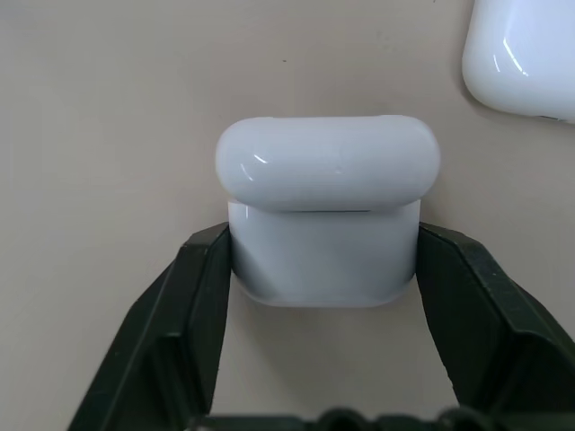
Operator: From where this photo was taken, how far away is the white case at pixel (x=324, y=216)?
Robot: Looks like 8.3 centimeters.
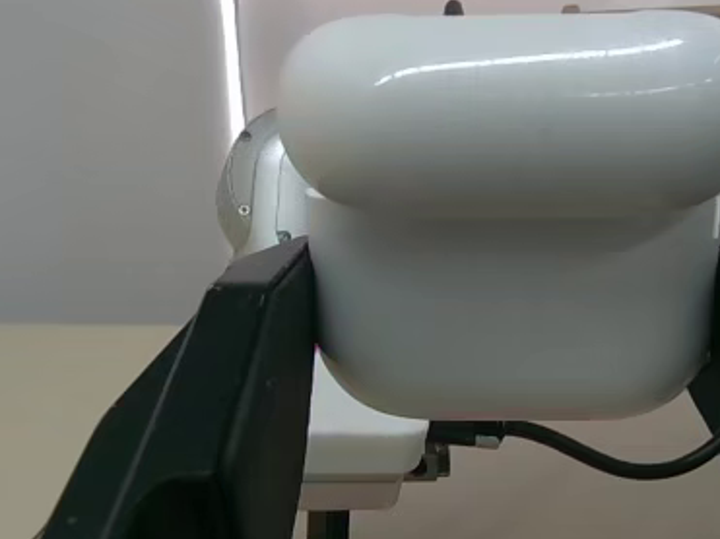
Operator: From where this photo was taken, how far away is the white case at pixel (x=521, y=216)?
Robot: Looks like 8.3 centimeters.
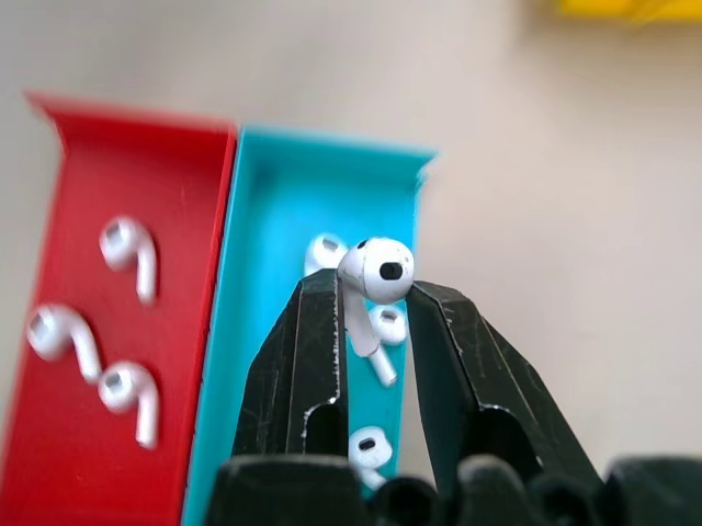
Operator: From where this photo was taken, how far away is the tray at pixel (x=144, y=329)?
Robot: Looks like 16.7 centimeters.
